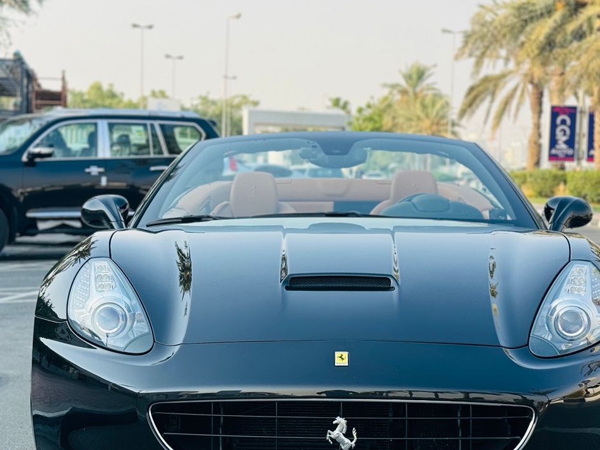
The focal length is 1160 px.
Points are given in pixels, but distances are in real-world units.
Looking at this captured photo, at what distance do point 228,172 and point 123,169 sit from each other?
9293 millimetres

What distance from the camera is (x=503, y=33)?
38.6 meters

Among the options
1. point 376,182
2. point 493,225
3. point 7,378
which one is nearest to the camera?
point 493,225

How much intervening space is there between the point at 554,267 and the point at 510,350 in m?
0.49

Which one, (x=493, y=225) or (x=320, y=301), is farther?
(x=493, y=225)

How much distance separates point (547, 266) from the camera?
353 cm

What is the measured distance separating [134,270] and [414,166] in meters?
2.26

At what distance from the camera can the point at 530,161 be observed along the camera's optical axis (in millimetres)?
46803

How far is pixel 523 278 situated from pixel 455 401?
606 millimetres

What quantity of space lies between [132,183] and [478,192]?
978 cm

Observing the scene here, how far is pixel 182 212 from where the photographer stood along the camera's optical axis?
4465 millimetres

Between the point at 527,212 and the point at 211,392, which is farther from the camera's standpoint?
the point at 527,212

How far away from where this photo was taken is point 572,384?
3.10 metres

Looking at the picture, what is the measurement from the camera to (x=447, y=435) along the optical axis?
3.03 m

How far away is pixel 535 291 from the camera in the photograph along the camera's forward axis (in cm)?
338

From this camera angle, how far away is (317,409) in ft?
9.95

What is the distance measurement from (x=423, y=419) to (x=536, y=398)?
303 mm

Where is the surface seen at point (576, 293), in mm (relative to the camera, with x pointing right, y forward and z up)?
(816, 3416, -203)

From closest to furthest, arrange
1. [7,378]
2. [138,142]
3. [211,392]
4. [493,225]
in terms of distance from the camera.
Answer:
[211,392] → [493,225] → [7,378] → [138,142]

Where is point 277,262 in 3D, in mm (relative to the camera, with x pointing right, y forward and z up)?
(-69, 3515, -115)

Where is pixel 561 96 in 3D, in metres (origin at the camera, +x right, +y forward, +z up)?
(8.57, 38.18, 4.22)

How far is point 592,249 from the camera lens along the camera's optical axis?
3.77 meters

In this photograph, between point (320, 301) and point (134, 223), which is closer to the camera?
point (320, 301)
